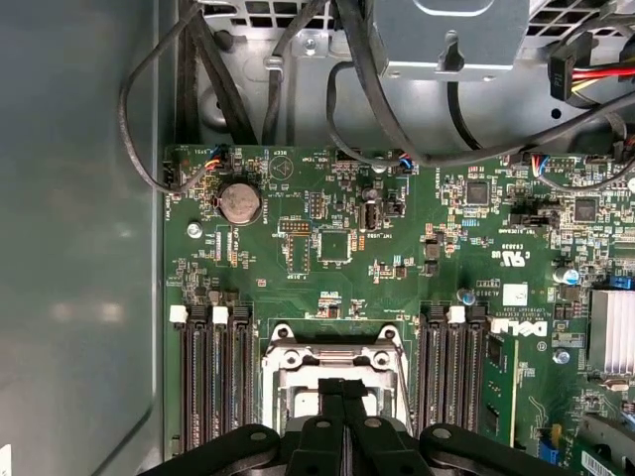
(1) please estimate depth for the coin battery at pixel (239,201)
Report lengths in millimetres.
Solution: 196 mm.
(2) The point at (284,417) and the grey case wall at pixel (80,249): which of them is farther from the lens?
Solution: I'd go with the point at (284,417).
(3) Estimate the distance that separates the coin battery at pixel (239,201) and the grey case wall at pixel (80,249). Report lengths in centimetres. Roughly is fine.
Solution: Looks like 8 cm.
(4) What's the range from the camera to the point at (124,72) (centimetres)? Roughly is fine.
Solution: Roughly 16 cm.
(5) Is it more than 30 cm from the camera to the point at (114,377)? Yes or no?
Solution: No
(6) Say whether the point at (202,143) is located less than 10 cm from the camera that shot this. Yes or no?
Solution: No
